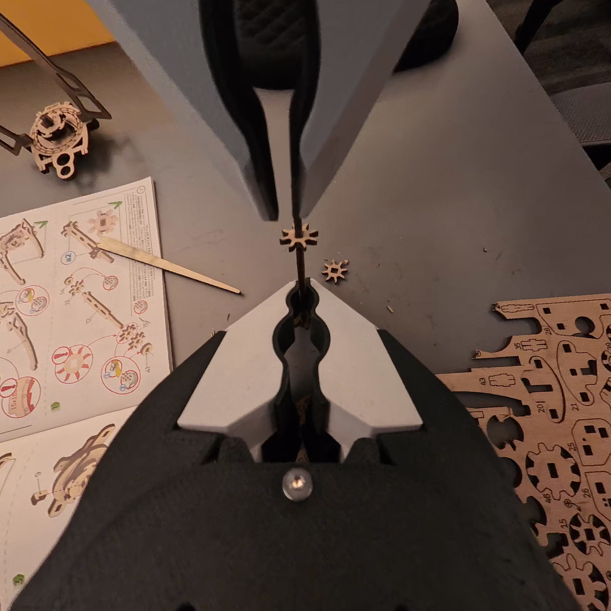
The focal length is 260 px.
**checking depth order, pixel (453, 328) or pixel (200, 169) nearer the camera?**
Pixel (453, 328) is in front.

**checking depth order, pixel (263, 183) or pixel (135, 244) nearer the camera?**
Pixel (263, 183) is in front.

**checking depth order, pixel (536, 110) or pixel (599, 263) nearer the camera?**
Pixel (599, 263) is in front.

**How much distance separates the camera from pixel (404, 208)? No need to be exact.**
17 centimetres from the camera.

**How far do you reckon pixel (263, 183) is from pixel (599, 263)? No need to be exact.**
That's roughly 20 centimetres.

